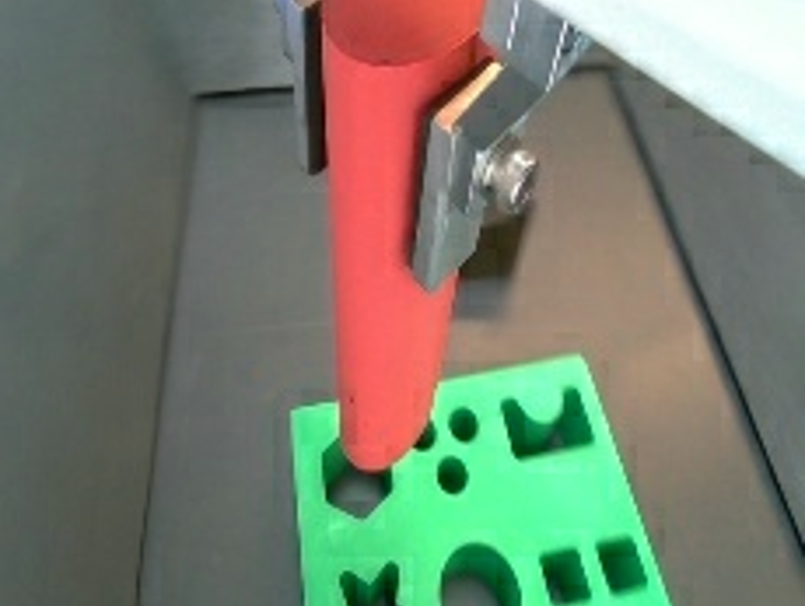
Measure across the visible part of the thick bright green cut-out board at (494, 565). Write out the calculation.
Actual span ≈ 22.8 cm
Edges: (306, 579), (652, 554)
Apparent span = √((652 - 306)² + (579 - 554)²) = 347 px
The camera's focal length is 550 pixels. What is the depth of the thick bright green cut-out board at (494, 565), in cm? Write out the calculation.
Depth = focal length × actual span / apparent span = 550 × 22.8 / 347 = 36.1 cm
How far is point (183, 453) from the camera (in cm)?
45.0
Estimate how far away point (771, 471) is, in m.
0.43
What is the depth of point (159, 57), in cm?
61.0
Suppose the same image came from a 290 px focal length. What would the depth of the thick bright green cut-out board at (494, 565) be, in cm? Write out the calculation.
Depth = focal length × actual span / apparent span = 290 × 22.8 / 347 = 19.1 cm
